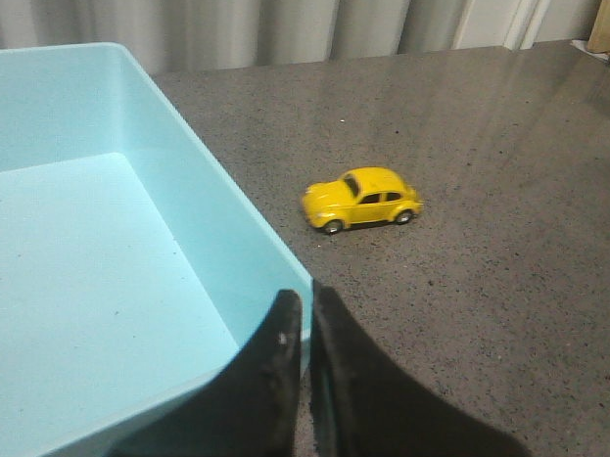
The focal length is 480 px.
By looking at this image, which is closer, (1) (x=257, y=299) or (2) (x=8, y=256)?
(1) (x=257, y=299)

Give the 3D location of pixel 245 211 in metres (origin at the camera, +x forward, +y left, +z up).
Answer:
(0.248, 0.031, 0.009)

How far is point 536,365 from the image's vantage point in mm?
335

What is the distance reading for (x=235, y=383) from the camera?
0.070m

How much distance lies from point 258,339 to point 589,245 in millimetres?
457

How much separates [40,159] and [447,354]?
34.6cm

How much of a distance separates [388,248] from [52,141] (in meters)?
0.286

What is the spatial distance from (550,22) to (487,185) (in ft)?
1.948

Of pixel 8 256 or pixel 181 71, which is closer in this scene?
pixel 8 256

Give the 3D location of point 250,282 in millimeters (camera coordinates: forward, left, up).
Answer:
(263, 30, -29)

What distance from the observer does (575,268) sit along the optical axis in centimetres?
42.3

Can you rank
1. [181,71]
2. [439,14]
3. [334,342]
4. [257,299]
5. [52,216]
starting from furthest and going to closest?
1. [439,14]
2. [181,71]
3. [52,216]
4. [257,299]
5. [334,342]

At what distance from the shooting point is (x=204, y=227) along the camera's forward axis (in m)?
0.301

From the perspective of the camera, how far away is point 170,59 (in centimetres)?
60.8

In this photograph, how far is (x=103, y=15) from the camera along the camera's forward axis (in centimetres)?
55.5

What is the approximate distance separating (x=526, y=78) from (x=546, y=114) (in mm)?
120

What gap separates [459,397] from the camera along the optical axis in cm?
30.7

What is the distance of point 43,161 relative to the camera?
15.55 inches

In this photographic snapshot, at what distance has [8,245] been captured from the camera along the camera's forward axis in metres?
0.333

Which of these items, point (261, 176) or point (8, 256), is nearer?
point (8, 256)

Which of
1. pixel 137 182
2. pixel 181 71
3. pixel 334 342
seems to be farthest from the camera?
pixel 181 71

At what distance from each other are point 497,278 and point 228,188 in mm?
251

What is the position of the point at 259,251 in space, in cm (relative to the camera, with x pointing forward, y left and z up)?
(24.4, 2.3, -1.1)
